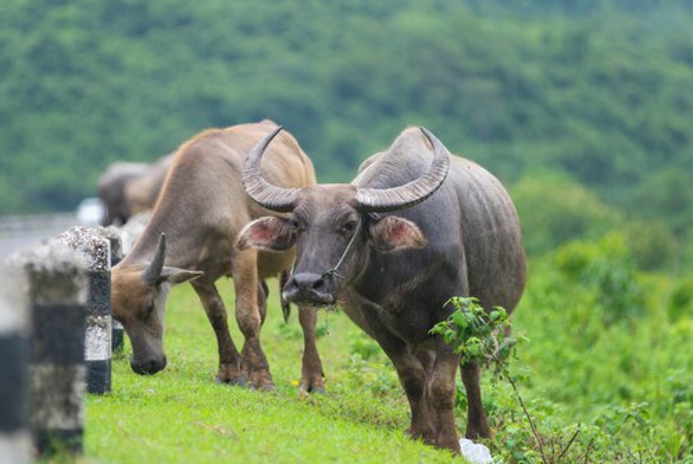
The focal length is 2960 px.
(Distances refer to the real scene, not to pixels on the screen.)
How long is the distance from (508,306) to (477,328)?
4.32 meters

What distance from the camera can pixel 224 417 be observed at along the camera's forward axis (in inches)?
712

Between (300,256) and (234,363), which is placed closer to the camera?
(300,256)

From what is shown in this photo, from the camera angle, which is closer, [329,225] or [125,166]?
[329,225]

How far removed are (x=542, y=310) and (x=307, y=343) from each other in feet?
76.7

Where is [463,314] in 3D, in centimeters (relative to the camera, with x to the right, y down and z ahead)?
(72, 51, 1824)

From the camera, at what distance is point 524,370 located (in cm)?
2238

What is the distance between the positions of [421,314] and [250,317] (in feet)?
11.2

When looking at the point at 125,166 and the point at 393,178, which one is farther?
the point at 125,166

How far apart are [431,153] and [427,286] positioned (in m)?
1.95

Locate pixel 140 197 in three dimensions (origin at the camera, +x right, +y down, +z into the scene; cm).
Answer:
(-369, -61, 5313)

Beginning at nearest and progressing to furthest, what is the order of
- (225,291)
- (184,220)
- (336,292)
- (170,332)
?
(336,292) < (184,220) < (170,332) < (225,291)

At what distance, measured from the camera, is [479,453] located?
64.1ft

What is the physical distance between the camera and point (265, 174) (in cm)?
2428

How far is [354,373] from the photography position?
82.8 feet

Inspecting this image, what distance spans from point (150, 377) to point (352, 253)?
3588mm

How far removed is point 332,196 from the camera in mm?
19127

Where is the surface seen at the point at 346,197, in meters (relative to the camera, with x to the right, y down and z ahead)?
(0.00, -0.22, 19.11)

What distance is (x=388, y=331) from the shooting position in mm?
20531

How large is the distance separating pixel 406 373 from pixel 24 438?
33.7ft

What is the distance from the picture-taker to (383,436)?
1921 cm

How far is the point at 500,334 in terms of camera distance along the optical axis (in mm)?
19600

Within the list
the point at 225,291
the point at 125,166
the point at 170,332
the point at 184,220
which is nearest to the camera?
the point at 184,220
